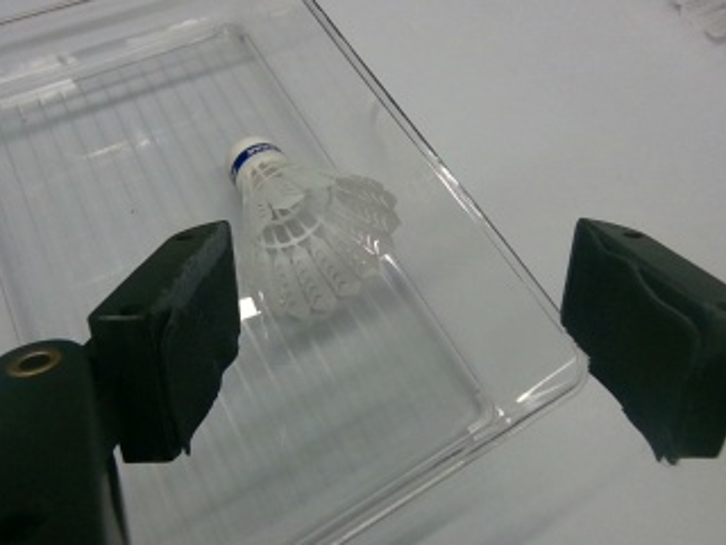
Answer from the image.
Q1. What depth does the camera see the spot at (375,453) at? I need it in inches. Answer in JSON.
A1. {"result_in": 7.3}

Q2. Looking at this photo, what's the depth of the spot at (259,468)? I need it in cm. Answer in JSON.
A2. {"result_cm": 18.1}

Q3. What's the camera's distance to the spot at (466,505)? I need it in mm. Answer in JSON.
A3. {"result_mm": 181}

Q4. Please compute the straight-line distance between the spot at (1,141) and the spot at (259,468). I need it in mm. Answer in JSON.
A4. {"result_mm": 201}

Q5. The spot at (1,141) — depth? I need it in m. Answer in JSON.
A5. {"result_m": 0.238}

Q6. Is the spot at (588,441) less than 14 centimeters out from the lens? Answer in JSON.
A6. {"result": false}

